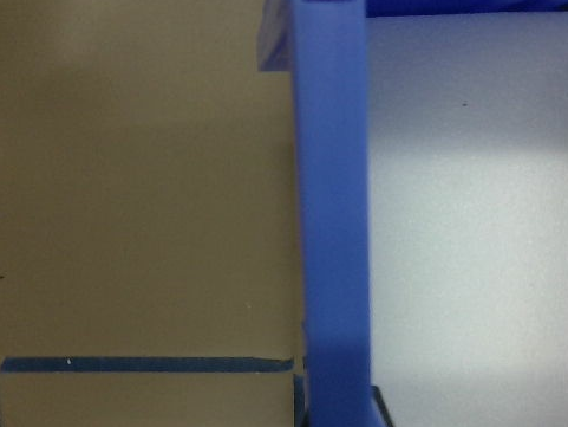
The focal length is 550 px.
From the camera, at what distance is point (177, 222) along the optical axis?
0.325 meters

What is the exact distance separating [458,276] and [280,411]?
0.454 feet

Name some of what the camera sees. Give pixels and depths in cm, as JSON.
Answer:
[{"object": "wall", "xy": [332, 233], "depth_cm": 10.3}]

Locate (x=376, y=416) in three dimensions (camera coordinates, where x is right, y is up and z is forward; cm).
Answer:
(1.9, -4.2, 11.2)

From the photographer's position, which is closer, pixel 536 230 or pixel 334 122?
pixel 334 122

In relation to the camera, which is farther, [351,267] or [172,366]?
[172,366]

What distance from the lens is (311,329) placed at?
0.107 meters

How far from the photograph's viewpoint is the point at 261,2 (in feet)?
0.995

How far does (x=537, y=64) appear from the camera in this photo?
11.74 inches

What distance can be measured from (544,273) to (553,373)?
2.51 inches

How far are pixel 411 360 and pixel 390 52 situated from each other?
7.13 inches

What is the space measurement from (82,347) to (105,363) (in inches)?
0.69

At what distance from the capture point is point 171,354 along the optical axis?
0.338m

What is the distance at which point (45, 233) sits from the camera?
1.079 feet

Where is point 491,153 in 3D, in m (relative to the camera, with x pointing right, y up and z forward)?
(0.118, 0.034, 0.307)

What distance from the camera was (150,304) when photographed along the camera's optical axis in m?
0.334

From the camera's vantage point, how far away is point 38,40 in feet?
1.016

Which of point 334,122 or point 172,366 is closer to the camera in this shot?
point 334,122
